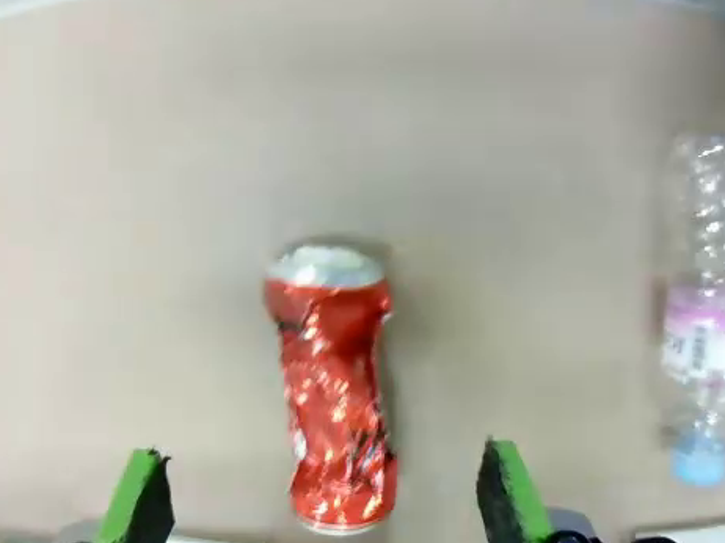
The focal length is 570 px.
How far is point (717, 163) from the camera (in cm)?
19.2
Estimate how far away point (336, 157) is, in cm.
25.4
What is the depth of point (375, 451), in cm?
24.3
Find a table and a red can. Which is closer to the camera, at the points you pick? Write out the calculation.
Table: at (121, 157), depth: about 26.7 cm
Red can: at (331, 388), depth: about 24.0 cm
Comparison: 24.0 < 26.7
Closer: red can
